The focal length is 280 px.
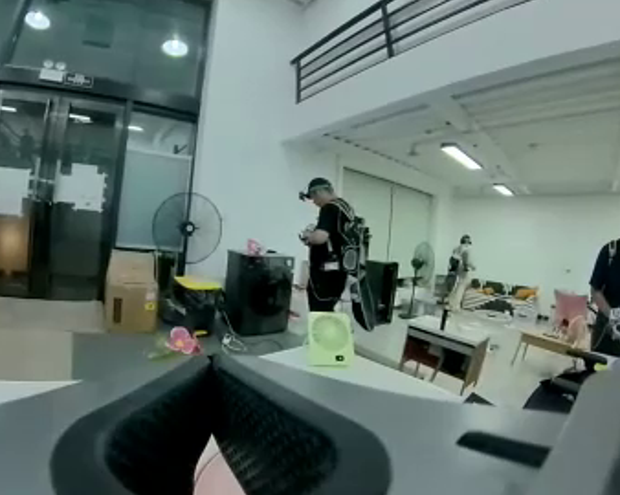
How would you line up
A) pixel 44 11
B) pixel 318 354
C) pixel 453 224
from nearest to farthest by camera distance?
1. pixel 318 354
2. pixel 44 11
3. pixel 453 224

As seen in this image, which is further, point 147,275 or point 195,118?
point 195,118

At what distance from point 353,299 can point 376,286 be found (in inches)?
131.48

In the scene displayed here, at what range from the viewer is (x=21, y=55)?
178.6 centimetres

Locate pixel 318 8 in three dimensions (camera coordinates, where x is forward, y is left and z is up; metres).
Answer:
(3.912, -0.441, 3.985)

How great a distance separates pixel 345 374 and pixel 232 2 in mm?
5143

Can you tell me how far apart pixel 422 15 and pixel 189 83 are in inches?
127.45

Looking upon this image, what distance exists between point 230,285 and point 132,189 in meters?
1.83

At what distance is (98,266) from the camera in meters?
2.88

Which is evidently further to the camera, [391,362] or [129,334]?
[391,362]

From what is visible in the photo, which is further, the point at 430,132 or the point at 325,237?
the point at 430,132

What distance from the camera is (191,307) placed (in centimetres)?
262.9

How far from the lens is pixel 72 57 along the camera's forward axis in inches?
89.52

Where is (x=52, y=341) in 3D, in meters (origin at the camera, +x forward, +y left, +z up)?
(1.723, 2.191, -0.944)

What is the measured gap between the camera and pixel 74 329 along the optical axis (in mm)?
2064

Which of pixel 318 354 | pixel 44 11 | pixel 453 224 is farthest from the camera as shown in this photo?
pixel 453 224

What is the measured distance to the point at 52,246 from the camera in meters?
2.45

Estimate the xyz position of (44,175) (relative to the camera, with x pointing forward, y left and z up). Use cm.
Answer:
(227.1, 314.1, 86.4)

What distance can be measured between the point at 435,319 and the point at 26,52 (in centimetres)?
588.4

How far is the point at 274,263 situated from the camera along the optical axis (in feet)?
10.91

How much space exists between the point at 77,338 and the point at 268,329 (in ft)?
7.04

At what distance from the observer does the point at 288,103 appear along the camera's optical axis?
4.29m

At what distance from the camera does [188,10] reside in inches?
128.59
